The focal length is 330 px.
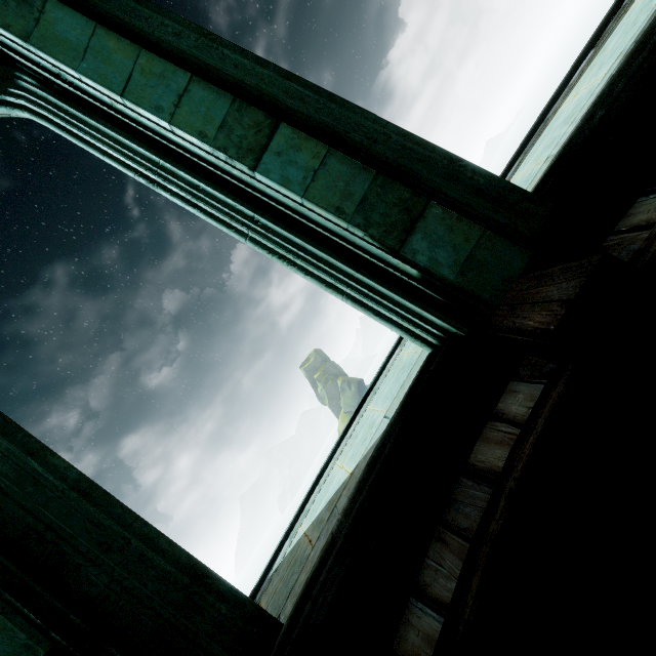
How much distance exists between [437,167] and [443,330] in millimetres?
1198

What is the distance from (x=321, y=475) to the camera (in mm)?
5727

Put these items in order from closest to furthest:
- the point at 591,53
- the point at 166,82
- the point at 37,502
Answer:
the point at 37,502 < the point at 166,82 < the point at 591,53

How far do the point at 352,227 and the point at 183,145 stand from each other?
1544mm

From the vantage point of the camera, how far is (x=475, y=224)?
7.00 feet

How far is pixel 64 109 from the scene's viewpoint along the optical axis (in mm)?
3055

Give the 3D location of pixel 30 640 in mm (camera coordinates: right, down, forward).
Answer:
(-1441, 1510, 1587)

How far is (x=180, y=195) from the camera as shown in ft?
9.68

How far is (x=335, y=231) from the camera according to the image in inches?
95.7

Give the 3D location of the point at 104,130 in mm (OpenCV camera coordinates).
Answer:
(-2040, -1798, 2988)

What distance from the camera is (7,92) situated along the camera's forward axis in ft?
10.3

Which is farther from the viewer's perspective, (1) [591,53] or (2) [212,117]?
(1) [591,53]

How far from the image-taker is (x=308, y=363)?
76.4m

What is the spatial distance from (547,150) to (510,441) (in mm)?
2999

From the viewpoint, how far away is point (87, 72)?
2541 millimetres

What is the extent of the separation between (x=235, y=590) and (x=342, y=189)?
2.78 meters

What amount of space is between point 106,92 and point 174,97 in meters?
0.64

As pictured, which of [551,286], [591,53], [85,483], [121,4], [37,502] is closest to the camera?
[551,286]

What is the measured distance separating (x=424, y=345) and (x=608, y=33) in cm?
472

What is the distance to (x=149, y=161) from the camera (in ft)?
9.62

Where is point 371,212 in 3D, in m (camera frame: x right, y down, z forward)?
(0.30, -0.79, 2.24)

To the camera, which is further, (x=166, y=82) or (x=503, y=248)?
(x=166, y=82)

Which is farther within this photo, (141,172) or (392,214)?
(141,172)
